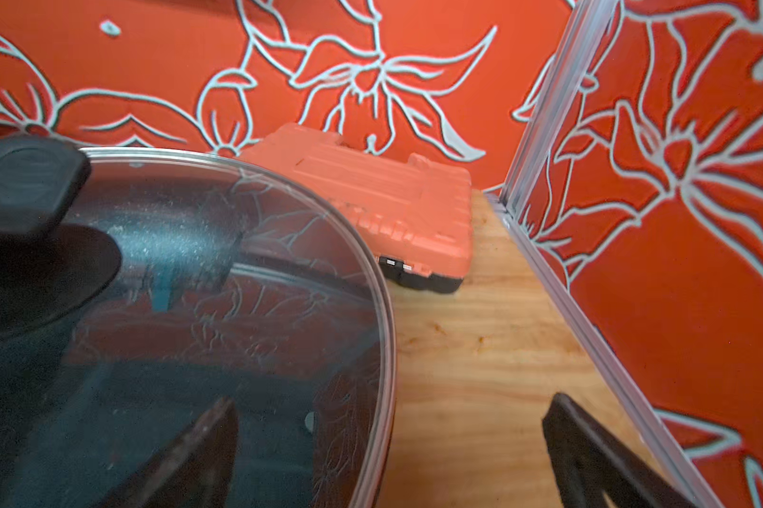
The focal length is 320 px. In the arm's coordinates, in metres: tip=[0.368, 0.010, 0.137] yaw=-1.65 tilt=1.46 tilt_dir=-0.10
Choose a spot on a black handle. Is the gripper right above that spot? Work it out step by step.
Black handle: at (30, 173)
Going straight down, the gripper lands at: (376, 468)
Offset right in the image ≈ -0.147 m
Offset up in the image ≈ 0.061 m
Image right, in the arm's axes = (cos(yaw), sin(yaw)) = (cos(-1.65), sin(-1.65)) = (-0.079, -0.997)
Image up, in the arm's axes = (-sin(yaw), cos(yaw)) = (0.997, -0.079)
Move = offset right × image right + offset up × image up = -0.147 × (-0.079, -0.997) + 0.061 × (0.997, -0.079) = (0.072, 0.142) m
Goal = tip + move = (0.368, 0.010) + (0.072, 0.142) = (0.440, 0.152) m
Length of the move = √(0.072² + 0.142²) = 0.159 m
Lined up (within 0.02 m)? 0.159 ≥ 0.02, so no
